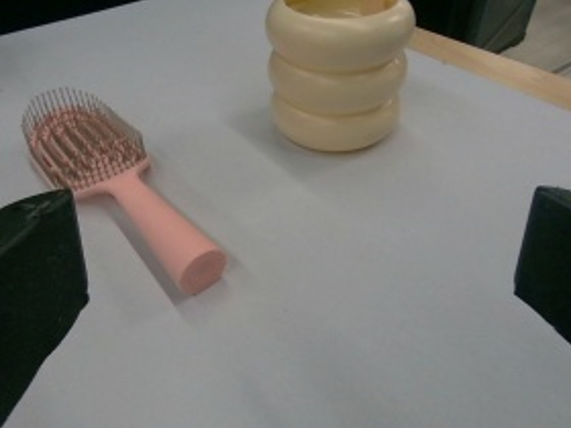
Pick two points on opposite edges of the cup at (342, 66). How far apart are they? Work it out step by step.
True size ≈ 9.8 cm
Edges: (268, 66), (406, 66)
Size in the image = 406 − 268 = 138 px
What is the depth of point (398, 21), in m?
0.283
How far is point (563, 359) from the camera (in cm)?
21.0
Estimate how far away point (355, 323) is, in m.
0.231
